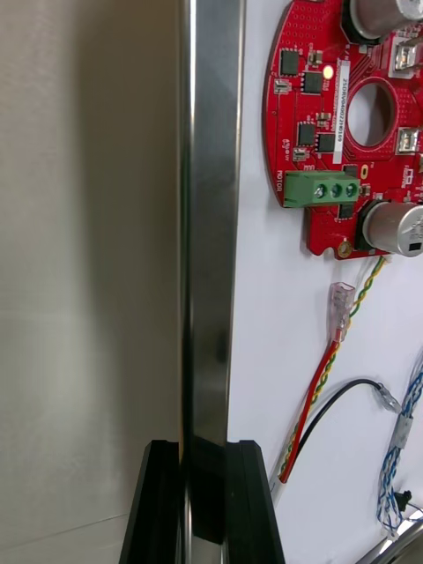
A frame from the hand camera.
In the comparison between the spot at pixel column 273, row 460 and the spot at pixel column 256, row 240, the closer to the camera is the spot at pixel column 256, row 240.
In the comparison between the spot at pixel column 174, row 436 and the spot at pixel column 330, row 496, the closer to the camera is the spot at pixel column 174, row 436.
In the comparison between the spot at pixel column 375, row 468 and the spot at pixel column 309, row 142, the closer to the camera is the spot at pixel column 309, row 142.
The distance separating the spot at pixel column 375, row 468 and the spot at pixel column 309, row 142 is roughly 0.214 m.
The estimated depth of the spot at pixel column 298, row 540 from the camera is 0.215 m.
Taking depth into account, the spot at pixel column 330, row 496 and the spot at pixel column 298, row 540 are 0.034 m apart.
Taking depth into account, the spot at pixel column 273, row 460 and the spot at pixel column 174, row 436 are 0.068 m apart.
